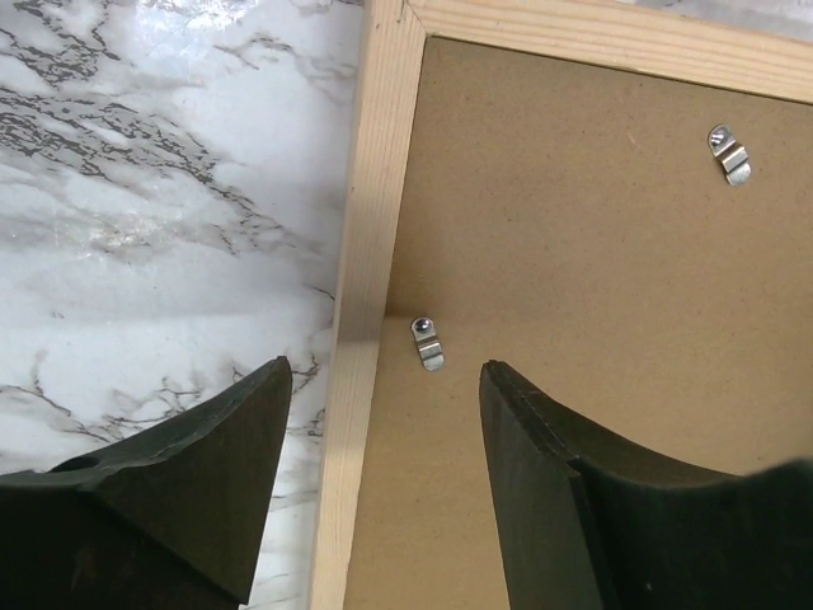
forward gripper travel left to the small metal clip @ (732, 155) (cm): 6.6
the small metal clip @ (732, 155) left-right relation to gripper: right
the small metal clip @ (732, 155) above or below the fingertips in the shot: above
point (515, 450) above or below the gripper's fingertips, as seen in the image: below
